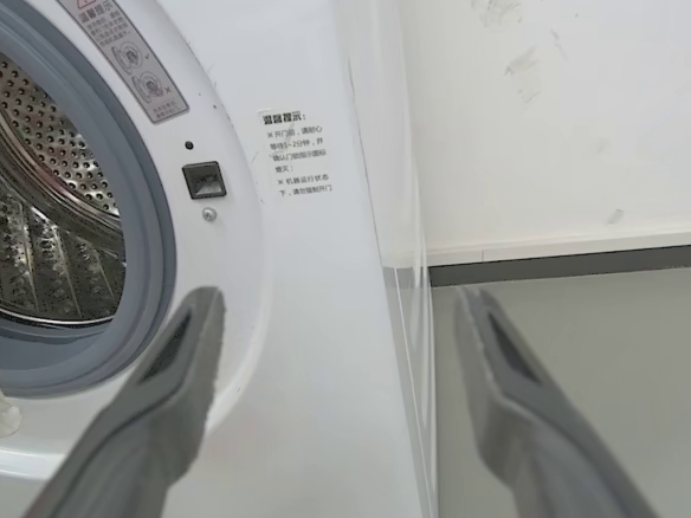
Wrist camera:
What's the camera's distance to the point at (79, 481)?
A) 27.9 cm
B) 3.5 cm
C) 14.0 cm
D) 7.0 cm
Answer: D)
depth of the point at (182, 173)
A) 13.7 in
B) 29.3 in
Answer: A)
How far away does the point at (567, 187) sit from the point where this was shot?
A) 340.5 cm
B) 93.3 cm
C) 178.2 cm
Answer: B)
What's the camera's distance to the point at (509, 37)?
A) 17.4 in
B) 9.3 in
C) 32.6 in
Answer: C)
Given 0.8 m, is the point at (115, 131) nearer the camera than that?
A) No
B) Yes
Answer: B)
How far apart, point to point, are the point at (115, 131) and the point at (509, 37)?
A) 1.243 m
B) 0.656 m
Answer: B)
